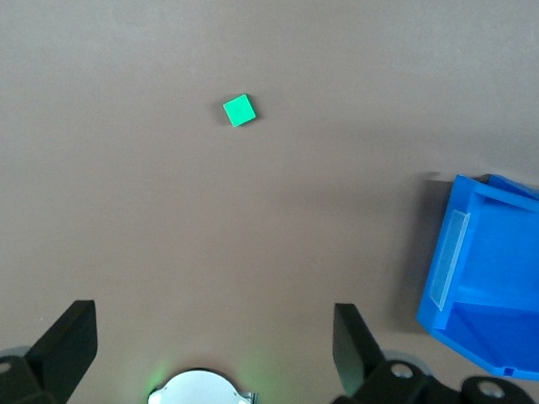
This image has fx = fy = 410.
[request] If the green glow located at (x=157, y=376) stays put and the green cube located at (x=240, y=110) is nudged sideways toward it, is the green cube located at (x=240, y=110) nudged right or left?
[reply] left
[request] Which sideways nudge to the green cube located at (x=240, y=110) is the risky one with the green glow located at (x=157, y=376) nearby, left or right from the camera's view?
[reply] left
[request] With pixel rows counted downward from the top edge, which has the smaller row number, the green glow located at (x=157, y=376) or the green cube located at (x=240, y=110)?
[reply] the green cube
